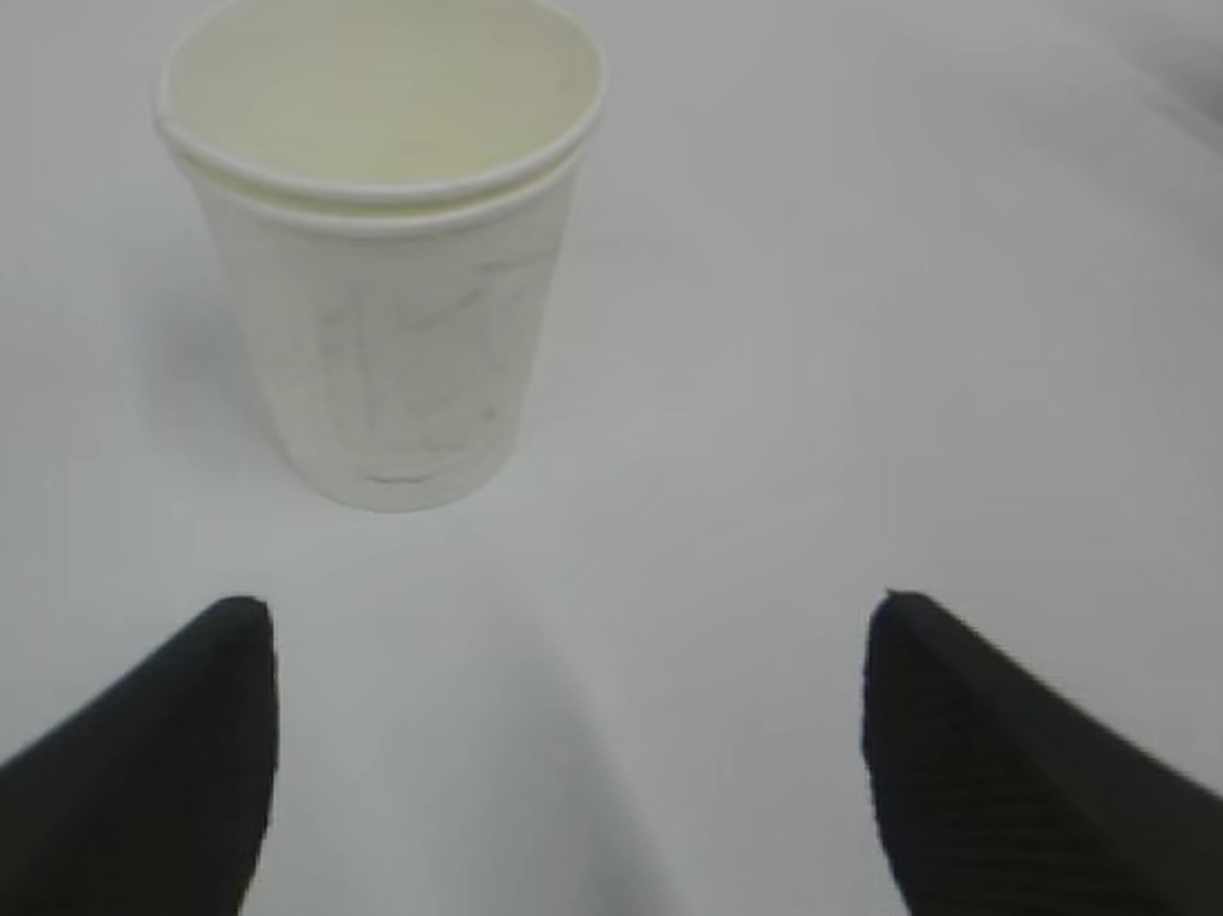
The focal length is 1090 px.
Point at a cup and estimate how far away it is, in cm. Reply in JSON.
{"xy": [376, 130], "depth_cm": 21.7}
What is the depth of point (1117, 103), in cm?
36.5
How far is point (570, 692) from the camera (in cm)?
19.9
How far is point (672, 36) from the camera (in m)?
0.37
